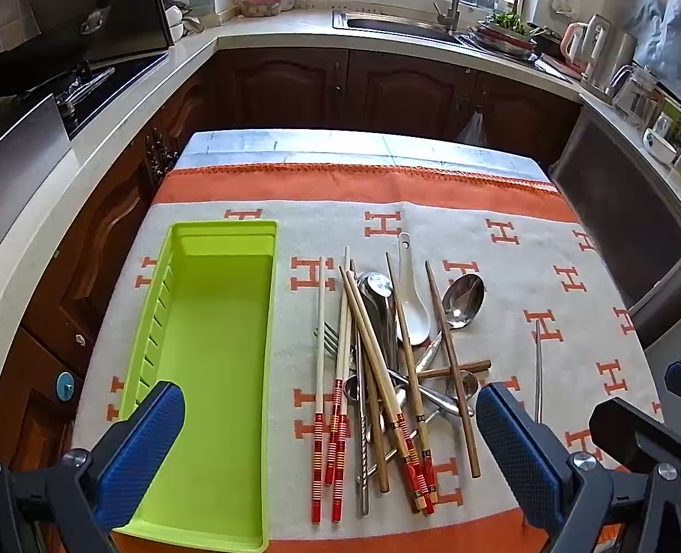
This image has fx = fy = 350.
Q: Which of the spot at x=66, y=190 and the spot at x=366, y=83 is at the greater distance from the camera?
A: The spot at x=366, y=83
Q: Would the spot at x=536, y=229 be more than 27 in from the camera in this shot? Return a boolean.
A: False
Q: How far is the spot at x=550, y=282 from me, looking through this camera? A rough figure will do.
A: 16 in
